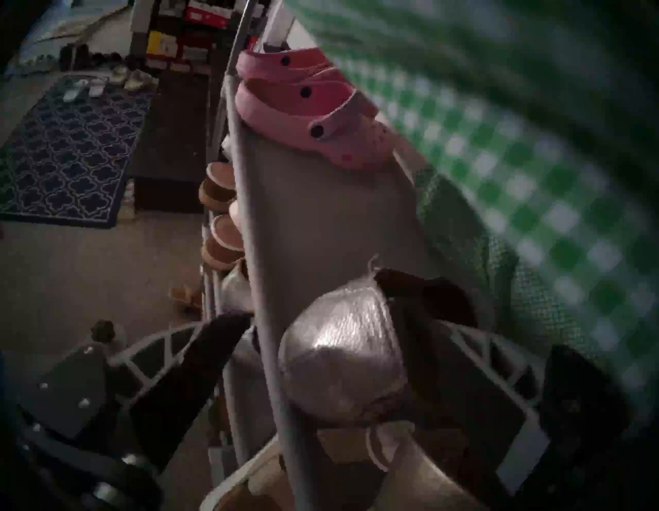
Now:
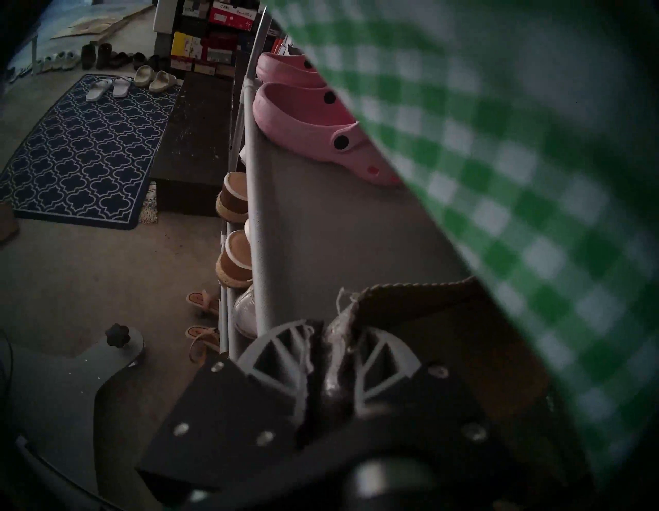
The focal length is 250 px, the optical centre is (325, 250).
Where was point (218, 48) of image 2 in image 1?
[194, 47]
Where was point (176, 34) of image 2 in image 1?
[152, 33]
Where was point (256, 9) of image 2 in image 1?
[231, 8]
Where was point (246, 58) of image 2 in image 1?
[225, 55]
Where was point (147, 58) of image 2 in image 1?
[123, 58]
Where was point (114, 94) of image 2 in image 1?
[91, 94]
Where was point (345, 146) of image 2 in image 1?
[320, 135]
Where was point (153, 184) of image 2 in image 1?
[130, 181]
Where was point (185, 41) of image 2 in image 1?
[160, 40]
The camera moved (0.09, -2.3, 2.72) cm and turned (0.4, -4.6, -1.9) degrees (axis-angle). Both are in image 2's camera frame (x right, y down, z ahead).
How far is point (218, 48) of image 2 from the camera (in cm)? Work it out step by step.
Match in image 1: (194, 47)
Lens distortion: too large to triangulate
Estimated depth ≈ 146.2 cm
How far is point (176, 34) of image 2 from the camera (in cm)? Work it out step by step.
Match in image 1: (152, 33)
Lens distortion: too large to triangulate
Estimated depth ≈ 129.1 cm
